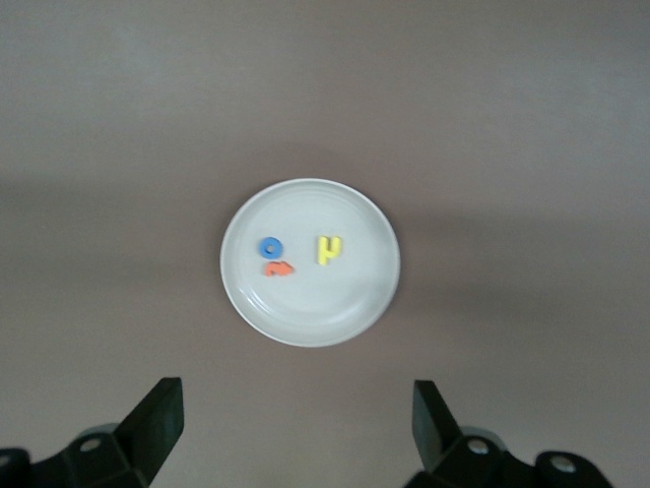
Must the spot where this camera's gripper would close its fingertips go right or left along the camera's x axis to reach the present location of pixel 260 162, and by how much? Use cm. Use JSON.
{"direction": "left", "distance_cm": 6.3}

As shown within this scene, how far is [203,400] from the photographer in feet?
1.70

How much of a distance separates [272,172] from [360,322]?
0.667 feet

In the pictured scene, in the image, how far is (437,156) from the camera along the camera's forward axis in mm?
432

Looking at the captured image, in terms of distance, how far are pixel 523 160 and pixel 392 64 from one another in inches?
7.04

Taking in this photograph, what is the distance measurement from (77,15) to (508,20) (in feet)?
1.43

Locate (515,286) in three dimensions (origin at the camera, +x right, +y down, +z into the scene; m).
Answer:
(0.228, 0.049, 0.475)

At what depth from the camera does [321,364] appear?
0.51 meters

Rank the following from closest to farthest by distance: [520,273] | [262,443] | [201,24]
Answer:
[201,24] < [520,273] < [262,443]

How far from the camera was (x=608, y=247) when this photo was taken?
18.20 inches

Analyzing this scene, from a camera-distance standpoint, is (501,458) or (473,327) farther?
(473,327)

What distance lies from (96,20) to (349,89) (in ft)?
0.87

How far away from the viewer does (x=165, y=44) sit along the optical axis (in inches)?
15.68

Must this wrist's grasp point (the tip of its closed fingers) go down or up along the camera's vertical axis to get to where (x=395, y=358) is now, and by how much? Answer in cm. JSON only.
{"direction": "down", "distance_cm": 8.4}

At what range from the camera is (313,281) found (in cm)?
46.7

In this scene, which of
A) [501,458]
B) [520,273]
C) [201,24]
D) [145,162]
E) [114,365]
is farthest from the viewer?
[114,365]

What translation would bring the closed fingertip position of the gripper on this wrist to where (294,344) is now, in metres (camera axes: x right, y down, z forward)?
(-0.030, 0.059, 0.311)

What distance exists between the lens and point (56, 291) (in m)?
0.47

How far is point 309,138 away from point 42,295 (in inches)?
14.80

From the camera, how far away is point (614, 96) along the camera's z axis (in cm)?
41.6

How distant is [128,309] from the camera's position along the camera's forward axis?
481mm

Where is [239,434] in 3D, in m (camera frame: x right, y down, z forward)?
(-0.121, 0.259, 0.536)

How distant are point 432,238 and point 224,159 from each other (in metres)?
0.25

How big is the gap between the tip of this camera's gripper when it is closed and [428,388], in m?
0.05

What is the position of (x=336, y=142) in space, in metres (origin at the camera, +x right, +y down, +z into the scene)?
(0.010, -0.112, 0.427)

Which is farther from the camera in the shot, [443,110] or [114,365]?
[114,365]

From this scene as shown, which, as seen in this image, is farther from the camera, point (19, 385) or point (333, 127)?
point (19, 385)
